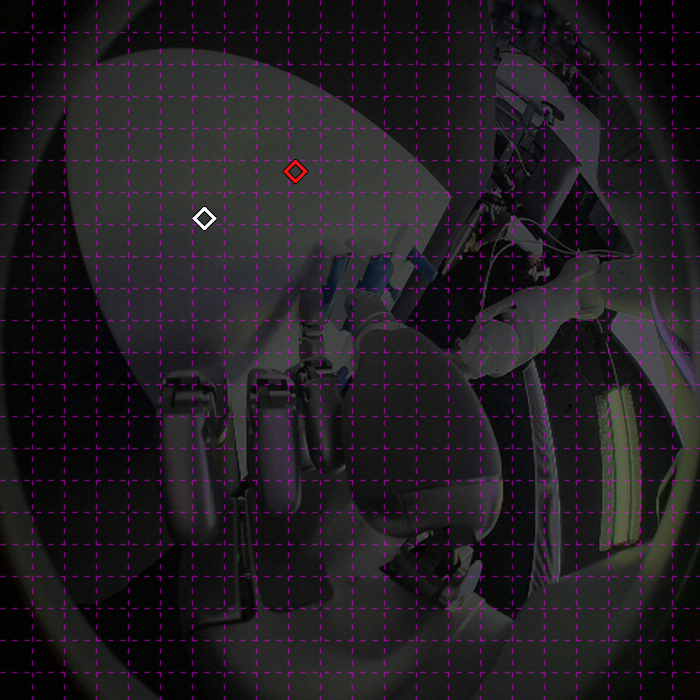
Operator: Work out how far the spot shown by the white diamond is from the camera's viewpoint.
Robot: 0.055 meters
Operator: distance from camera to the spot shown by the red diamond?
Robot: 0.072 meters
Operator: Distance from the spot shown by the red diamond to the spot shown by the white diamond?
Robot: 0.042 meters
